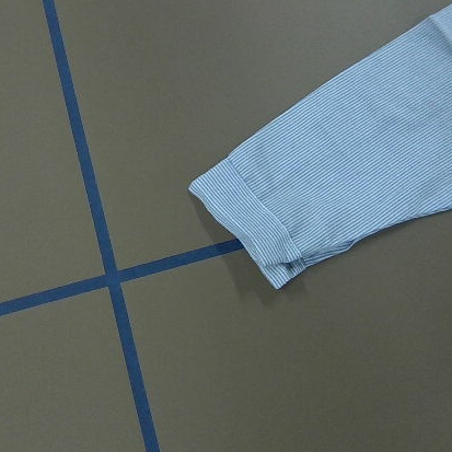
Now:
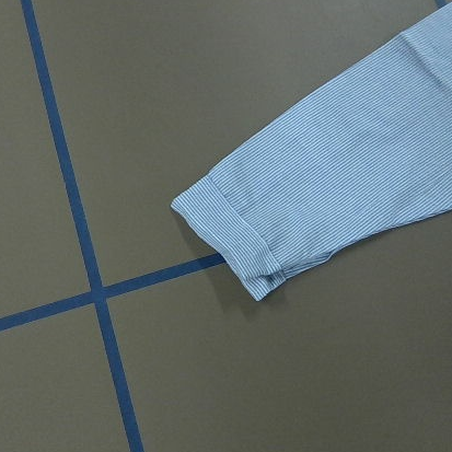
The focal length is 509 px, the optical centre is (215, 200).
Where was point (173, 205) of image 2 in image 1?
[191, 188]
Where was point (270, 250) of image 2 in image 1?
[291, 236]
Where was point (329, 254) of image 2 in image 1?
[351, 243]
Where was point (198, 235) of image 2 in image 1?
[217, 220]
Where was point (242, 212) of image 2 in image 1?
[262, 197]
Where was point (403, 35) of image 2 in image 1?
[432, 19]
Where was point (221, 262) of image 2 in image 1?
[240, 248]
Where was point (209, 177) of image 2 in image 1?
[229, 161]
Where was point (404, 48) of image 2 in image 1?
[433, 32]
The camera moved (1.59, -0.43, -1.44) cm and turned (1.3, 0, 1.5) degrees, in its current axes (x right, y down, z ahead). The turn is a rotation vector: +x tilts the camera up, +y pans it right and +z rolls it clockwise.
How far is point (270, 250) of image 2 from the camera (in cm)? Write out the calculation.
Same point in image 1: (291, 236)
Lens distortion: small
With the camera's turn undone = (291, 236) rotated by (-1.3, 0, -1.5) degrees = (292, 246)
Parallax in x = 292 - 270 = 22 px
Pixels from centre = 292 - 215 = 77 px
Depth = (focal length · move right - pixels from centre · move ahead) / parallax = (509 · 1.59 - 77 · (-1.44)) / 22 = (809.31 - (-110.88)) / 22 = 920.19 / 22 = 41.8 cm
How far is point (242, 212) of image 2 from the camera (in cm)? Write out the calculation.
Same point in image 1: (262, 197)
Lens distortion: small
With the camera's turn undone = (262, 197) rotated by (-1.3, 0, -1.5) degrees = (262, 207)
Parallax in x = 262 - 242 = 20 px
Pixels from centre = 262 - 215 = 47 px
Depth = (focal length · move right - pixels from centre · move ahead) / parallax = (509 · 1.59 - 47 · (-1.44)) / 20 = (809.31 - (-67.68)) / 20 = 876.99 / 20 = 43.8 cm
